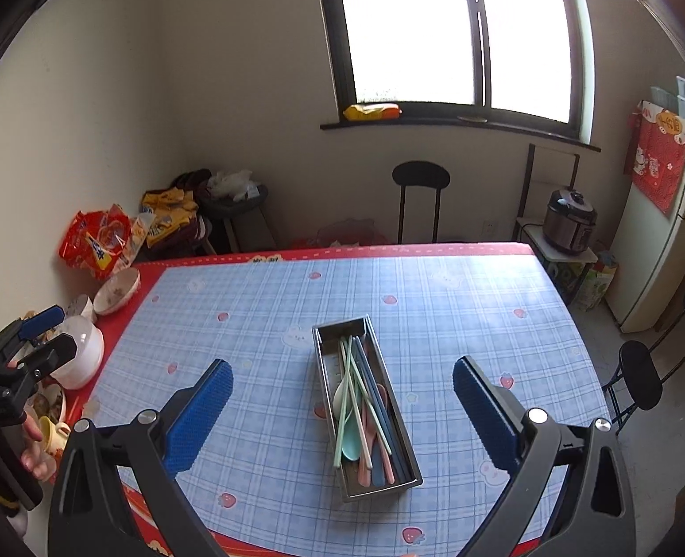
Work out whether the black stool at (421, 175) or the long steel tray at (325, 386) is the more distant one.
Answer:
the black stool
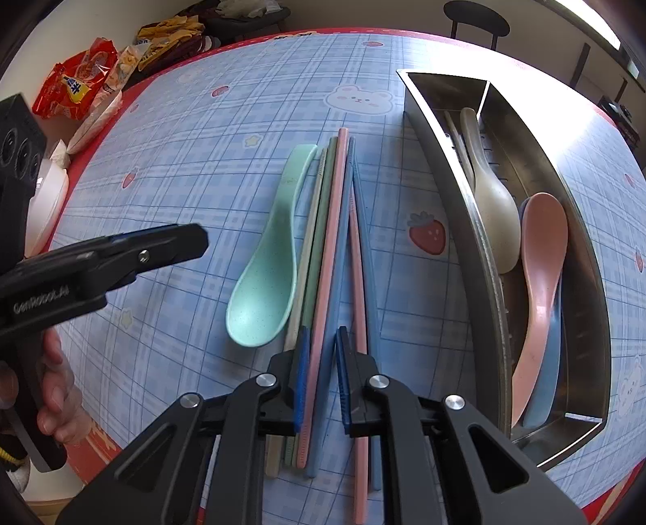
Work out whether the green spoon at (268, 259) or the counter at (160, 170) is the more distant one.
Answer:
the counter
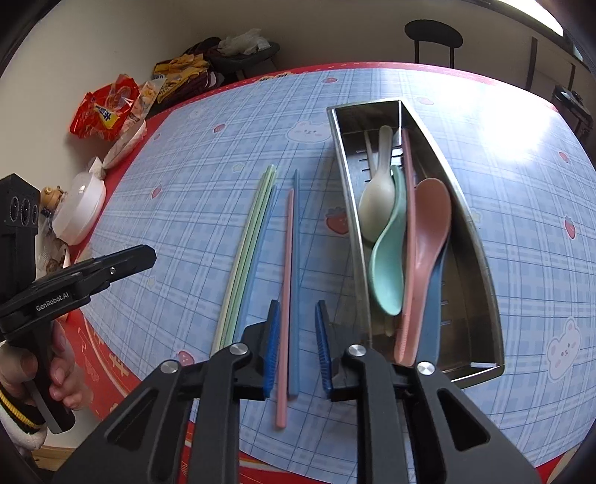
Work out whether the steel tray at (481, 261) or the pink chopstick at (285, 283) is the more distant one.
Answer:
the pink chopstick
